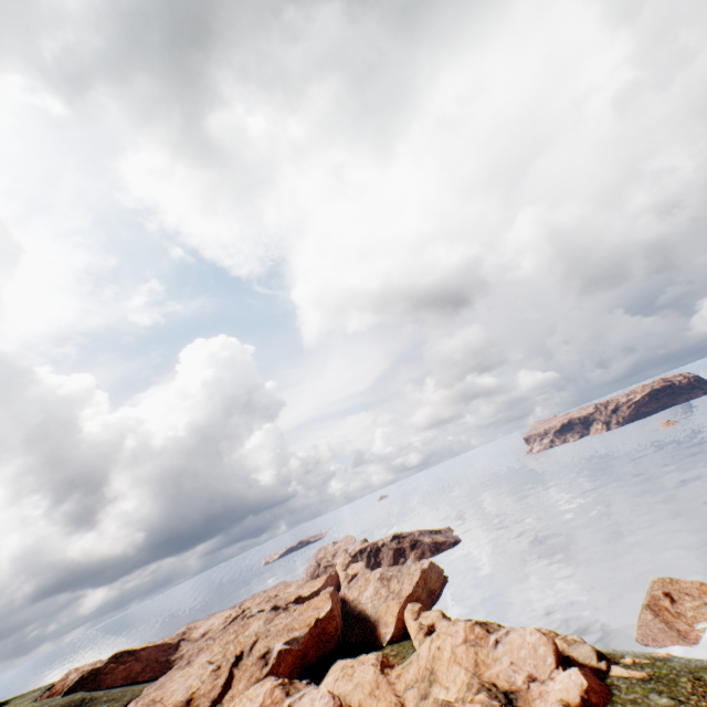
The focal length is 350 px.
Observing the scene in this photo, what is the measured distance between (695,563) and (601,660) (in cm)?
2831

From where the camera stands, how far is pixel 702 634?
1651 inches

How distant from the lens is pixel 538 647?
40.3 meters

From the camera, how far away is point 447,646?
147 ft

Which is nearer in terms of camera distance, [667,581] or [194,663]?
[667,581]

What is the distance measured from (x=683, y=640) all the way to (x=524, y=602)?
26590mm

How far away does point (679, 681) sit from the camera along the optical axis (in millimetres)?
34688

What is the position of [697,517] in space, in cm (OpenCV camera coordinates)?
(6601, 3147, 6781)

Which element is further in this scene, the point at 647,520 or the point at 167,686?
the point at 647,520

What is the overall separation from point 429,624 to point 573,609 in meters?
24.0

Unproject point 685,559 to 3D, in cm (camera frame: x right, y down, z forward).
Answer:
(5356, 3324, 5703)

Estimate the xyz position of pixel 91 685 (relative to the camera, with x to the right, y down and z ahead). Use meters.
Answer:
(-53.95, 68.26, 72.69)

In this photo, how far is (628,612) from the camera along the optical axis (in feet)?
167

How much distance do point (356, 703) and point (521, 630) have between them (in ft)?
71.4

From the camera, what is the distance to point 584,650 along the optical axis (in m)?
42.1

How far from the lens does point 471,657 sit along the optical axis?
42281 millimetres

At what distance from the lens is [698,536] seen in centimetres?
6166

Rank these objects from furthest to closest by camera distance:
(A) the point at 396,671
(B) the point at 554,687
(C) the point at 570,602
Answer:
(C) the point at 570,602
(A) the point at 396,671
(B) the point at 554,687

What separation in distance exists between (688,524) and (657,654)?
37804 mm

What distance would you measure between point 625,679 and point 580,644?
6.29 metres

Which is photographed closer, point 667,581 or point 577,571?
point 667,581

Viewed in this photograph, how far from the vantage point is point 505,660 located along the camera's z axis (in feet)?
132

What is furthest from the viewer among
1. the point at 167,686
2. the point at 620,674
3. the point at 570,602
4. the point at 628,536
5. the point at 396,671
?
the point at 628,536
